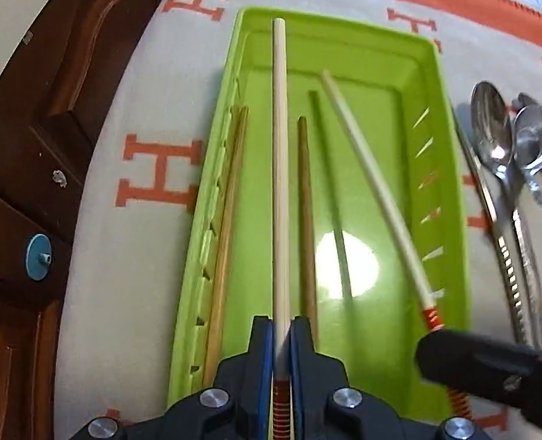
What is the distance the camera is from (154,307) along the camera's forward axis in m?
0.169

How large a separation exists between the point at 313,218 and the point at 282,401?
10.5cm

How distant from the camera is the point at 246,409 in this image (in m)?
0.076

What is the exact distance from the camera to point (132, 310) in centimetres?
16.7

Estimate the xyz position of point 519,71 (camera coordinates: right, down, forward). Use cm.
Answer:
(22.3, -13.6, 25.2)

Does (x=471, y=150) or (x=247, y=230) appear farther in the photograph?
(x=471, y=150)

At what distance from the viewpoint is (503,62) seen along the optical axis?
0.253m

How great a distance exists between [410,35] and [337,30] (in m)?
0.044

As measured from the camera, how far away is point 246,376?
0.088 m

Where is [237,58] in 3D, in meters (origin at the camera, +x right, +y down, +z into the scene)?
(-0.018, -0.085, 0.180)

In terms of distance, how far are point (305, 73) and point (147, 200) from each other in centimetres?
12.6

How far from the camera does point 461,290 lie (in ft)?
0.452

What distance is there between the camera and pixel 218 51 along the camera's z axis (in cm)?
22.3

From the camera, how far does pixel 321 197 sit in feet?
0.638

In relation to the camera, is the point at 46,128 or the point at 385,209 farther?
the point at 46,128

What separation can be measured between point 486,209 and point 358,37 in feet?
0.432

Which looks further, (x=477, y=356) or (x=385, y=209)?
(x=385, y=209)

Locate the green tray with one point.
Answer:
(435, 104)
